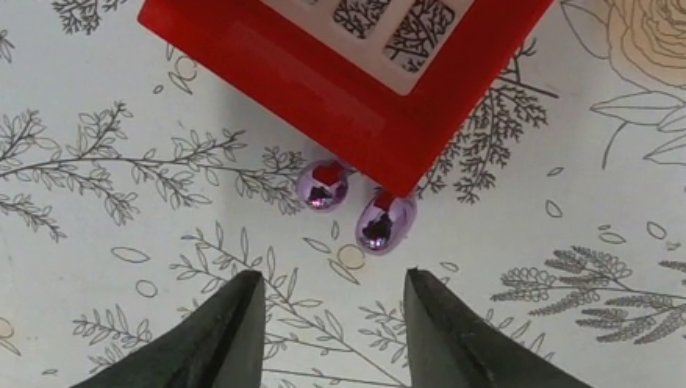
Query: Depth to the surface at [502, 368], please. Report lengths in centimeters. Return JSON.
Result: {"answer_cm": 9}
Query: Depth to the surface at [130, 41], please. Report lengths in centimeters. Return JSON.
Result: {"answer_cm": 17}
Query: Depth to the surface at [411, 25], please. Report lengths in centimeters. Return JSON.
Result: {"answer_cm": 16}
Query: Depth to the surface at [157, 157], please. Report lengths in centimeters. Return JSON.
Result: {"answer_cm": 18}
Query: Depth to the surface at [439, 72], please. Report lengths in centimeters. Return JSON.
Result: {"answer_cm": 15}
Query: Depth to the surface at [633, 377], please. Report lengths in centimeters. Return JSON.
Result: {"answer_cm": 18}
